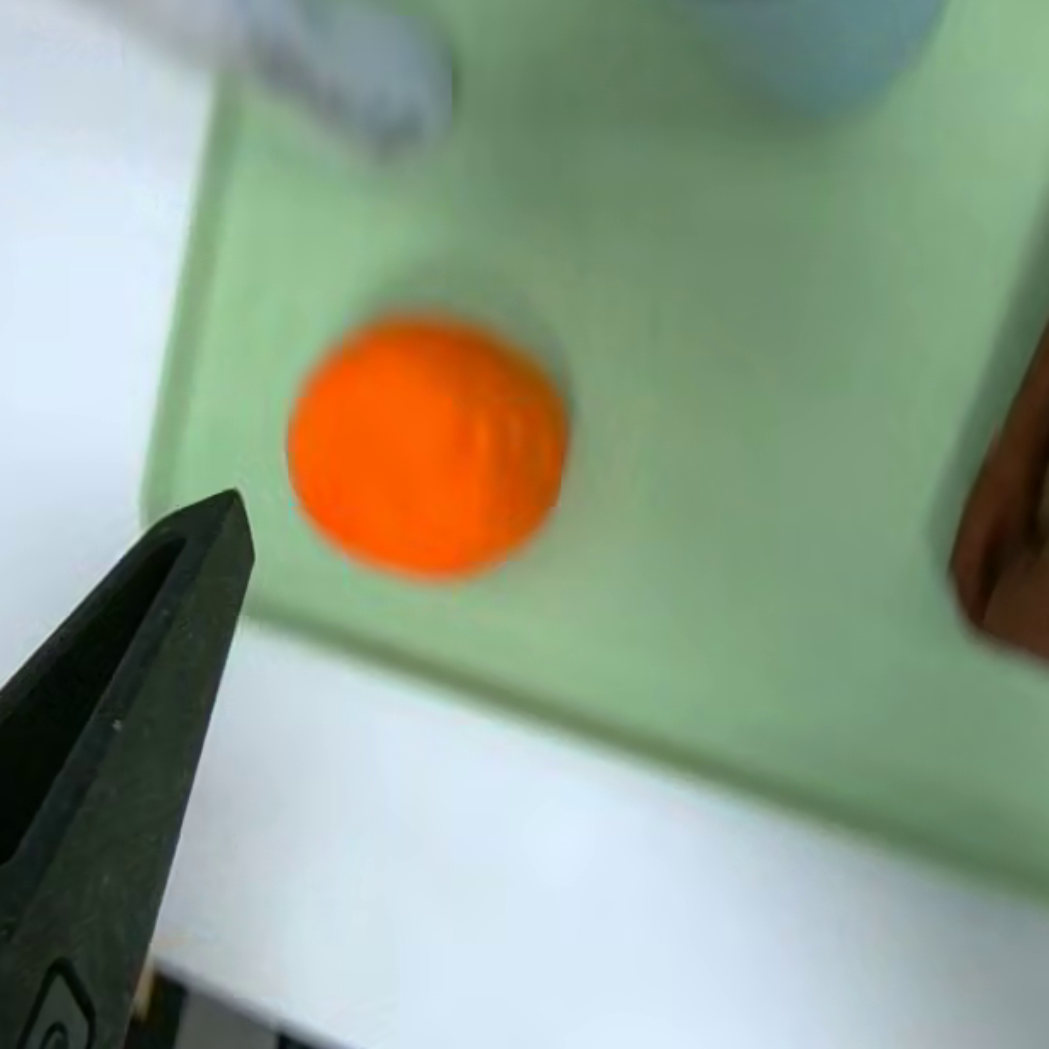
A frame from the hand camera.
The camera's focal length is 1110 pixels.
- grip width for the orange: 7.2cm
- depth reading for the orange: 27.9cm
